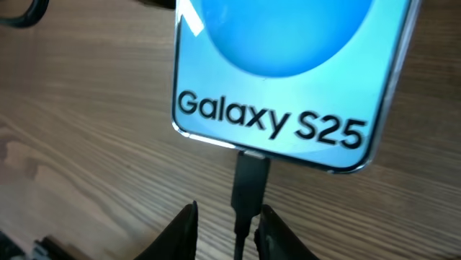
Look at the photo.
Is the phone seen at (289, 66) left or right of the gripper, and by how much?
About 0.7 inches to the right, I think.

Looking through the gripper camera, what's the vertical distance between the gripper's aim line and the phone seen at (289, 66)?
Estimate: 2.3 inches up.

